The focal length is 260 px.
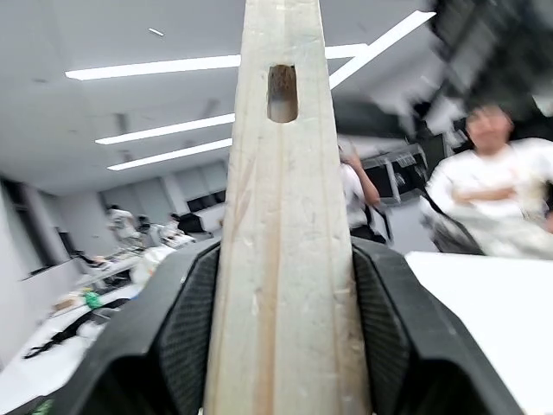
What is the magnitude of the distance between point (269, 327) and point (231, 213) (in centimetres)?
3.5

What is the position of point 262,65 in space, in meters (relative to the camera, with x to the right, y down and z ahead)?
(-0.008, -0.064, 0.105)

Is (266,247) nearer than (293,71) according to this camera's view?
Yes

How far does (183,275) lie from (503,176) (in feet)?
4.070

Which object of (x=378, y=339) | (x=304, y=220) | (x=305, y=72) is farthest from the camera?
(x=305, y=72)

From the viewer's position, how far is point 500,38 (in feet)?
0.430

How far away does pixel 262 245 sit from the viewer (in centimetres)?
7.7

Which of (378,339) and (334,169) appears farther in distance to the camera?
(334,169)

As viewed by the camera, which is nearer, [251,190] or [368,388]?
[368,388]

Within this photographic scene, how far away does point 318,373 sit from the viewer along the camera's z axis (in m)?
0.064

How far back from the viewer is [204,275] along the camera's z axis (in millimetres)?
71

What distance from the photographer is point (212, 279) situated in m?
0.075

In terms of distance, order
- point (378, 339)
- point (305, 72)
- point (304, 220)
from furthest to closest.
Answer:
point (305, 72)
point (304, 220)
point (378, 339)

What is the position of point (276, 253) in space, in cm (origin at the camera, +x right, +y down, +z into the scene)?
(-0.2, 0.8, 7.6)

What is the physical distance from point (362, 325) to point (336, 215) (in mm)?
32

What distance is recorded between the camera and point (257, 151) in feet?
0.296

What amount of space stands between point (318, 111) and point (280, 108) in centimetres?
1.5

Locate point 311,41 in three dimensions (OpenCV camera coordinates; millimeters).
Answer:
(12, -78, 111)

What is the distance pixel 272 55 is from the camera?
4.20 inches

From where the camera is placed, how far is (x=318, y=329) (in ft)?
0.223

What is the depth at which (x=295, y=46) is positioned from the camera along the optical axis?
0.109 m

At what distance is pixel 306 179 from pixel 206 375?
63 mm

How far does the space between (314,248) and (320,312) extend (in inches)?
0.71
